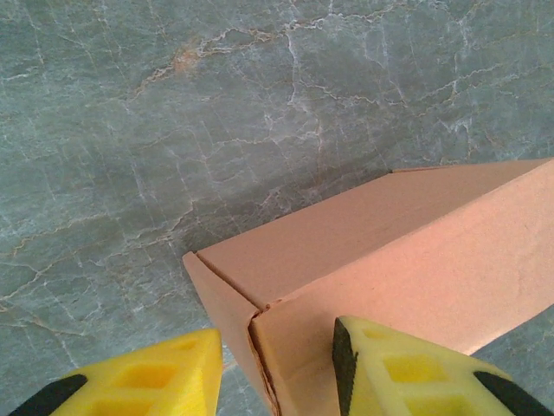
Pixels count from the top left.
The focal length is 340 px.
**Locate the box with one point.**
(389, 251)

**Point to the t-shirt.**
T-shirt not found.

